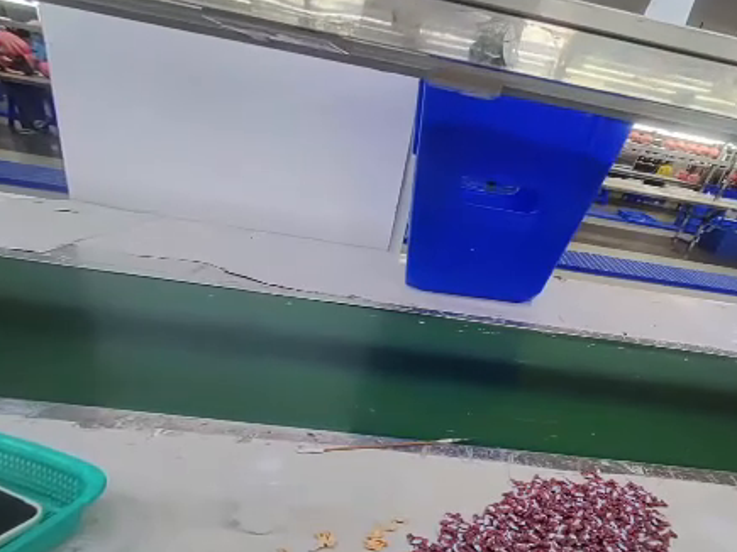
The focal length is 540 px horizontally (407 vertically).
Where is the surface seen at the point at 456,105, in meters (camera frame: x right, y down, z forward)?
(0.143, -0.345, 0.878)

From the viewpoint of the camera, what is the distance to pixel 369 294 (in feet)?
3.150

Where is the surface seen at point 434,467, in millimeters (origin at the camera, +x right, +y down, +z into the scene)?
(62, 243, 488)

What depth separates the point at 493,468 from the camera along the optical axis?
0.491 metres

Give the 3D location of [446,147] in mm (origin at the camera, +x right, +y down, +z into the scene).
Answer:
(130, -269, 902)

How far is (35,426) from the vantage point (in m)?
0.536

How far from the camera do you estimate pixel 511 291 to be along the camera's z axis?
103.3cm

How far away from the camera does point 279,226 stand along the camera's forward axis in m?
1.319

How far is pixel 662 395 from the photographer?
72.8 centimetres

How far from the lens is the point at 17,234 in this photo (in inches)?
42.68

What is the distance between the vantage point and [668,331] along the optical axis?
95.0 cm

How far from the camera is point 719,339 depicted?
3.116 ft

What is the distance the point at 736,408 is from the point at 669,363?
0.445ft
